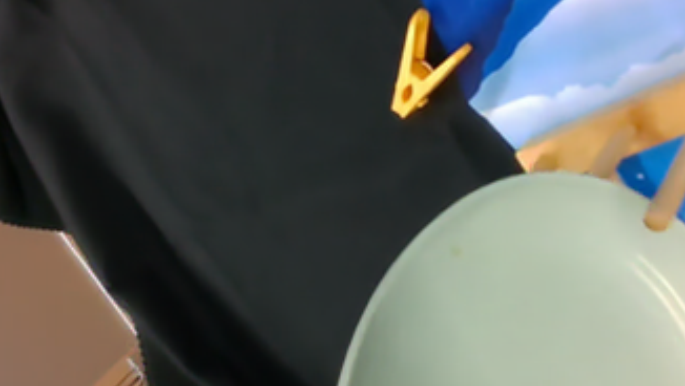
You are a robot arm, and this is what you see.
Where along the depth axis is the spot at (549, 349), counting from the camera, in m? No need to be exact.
Somewhere near 0.24 meters.
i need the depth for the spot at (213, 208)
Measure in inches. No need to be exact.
24 inches or so.
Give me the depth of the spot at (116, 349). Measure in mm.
The camera is 2252 millimeters from the spot at (116, 349).
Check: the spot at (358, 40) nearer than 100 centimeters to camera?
yep
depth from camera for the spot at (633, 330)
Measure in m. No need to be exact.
Approximately 0.25 meters.
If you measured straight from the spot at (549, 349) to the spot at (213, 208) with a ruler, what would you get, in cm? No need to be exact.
It's about 41 centimeters.
